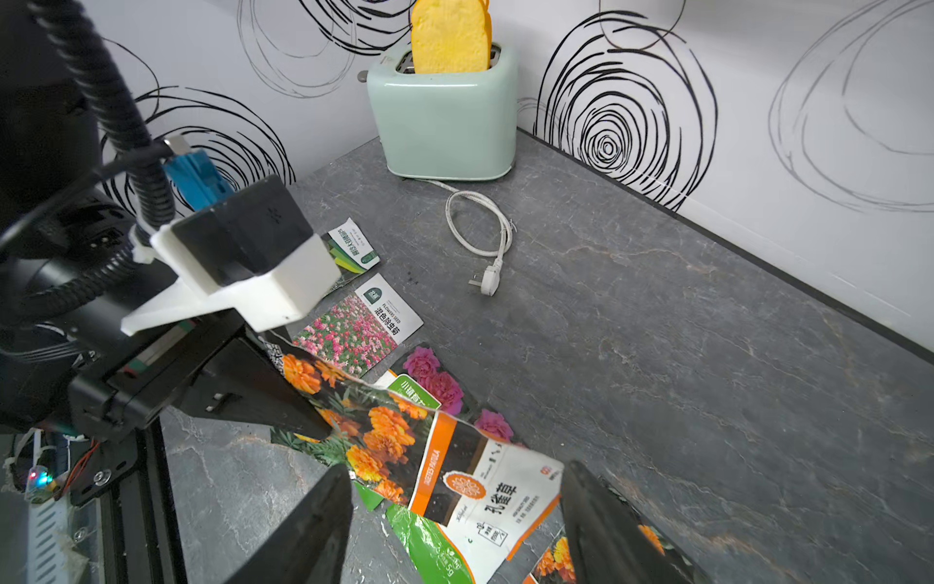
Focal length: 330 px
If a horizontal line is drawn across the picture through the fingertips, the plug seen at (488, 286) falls above it.
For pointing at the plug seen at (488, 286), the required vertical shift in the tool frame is down.
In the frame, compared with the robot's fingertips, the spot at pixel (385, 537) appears lower.
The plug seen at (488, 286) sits 0.43 metres from the camera.
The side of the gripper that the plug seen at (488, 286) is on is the right.
